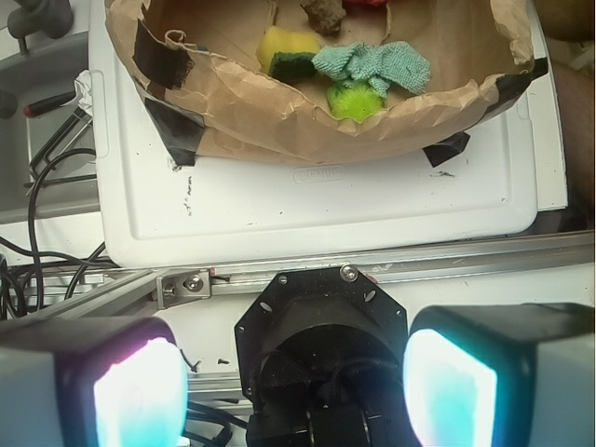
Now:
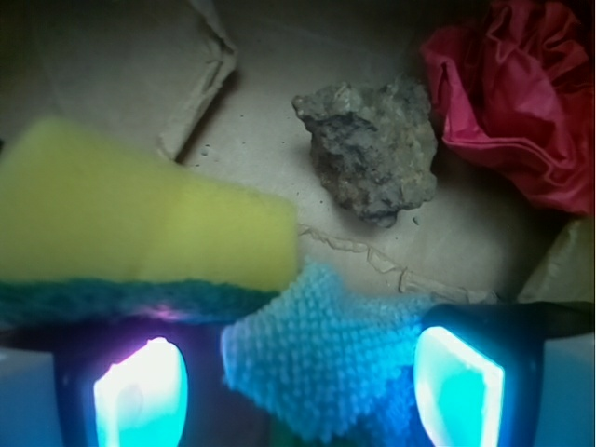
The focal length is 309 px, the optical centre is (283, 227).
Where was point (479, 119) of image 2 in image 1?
out of view
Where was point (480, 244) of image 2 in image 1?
[374, 30]
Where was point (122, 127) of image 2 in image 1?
[250, 35]
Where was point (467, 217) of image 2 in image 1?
[366, 23]
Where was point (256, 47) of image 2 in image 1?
out of view
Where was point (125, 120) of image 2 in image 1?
[250, 33]
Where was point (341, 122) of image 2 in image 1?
[315, 4]
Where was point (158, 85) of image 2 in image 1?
[256, 19]
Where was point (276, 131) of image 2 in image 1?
[296, 20]
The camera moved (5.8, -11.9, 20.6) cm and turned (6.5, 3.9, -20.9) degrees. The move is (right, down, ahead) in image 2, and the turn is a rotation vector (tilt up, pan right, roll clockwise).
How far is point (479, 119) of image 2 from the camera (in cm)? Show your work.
In image 1: out of view, so can't triangulate
Depth by eye: about 7.0 cm
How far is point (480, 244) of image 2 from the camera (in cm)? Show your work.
In image 1: (374, 30)
Lens distortion: too large to triangulate
Depth by eye: about 9.5 cm
